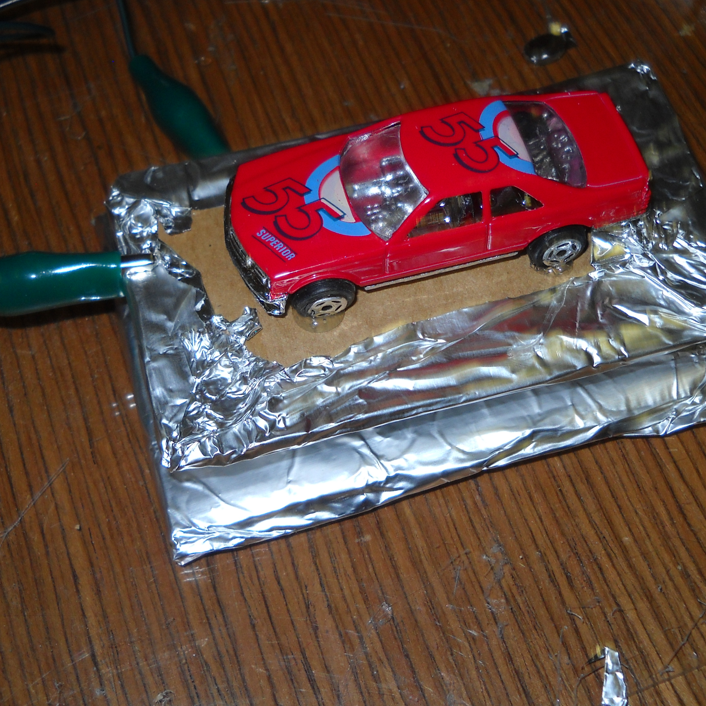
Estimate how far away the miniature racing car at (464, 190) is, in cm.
23.8
